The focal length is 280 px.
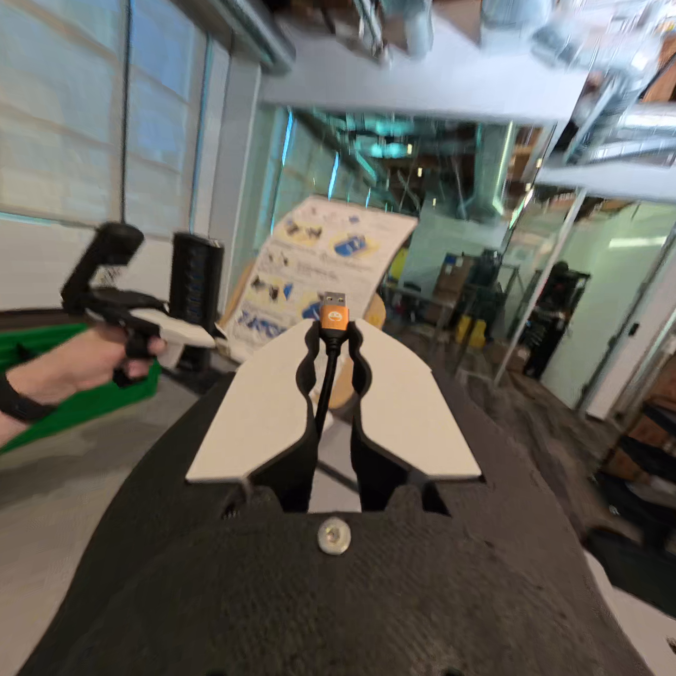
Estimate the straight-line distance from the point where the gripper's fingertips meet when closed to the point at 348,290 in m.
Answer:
0.405

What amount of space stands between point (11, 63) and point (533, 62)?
3.574m

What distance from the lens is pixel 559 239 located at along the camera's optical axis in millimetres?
3176

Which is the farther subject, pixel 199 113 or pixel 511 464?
pixel 199 113

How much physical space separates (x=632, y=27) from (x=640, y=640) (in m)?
3.062

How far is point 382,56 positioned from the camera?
93.01 inches

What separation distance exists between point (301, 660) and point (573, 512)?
2.395 metres

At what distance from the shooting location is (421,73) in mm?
2383

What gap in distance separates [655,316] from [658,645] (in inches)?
152.22

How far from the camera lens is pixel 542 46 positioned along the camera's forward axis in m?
1.914

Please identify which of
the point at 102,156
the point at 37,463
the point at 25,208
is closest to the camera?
the point at 37,463

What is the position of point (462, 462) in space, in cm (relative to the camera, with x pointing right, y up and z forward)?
(2.9, -2.9, 6.7)

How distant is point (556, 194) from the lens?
135.23 inches

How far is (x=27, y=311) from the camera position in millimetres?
2289

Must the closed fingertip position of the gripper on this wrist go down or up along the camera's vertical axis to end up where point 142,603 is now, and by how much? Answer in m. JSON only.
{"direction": "down", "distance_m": 0.046}

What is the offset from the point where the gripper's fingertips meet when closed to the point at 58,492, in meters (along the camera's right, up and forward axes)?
(-0.372, -0.213, 0.233)

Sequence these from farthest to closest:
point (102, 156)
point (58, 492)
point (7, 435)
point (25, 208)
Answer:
1. point (102, 156)
2. point (25, 208)
3. point (58, 492)
4. point (7, 435)

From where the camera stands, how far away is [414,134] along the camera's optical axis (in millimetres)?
3494

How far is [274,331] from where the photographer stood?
57.9cm

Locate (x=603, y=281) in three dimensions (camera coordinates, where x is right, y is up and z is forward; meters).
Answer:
(3.477, 0.739, 3.708)

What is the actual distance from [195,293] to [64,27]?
10.632 feet

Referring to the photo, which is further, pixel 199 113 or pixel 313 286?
pixel 199 113

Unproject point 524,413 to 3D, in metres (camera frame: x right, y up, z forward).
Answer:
(1.973, -0.795, 3.001)

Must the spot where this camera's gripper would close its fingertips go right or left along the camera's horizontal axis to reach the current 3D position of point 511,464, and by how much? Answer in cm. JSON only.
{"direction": "right", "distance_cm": 4.2}

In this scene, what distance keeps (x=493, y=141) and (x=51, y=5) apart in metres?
4.074

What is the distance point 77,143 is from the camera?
2.256 m
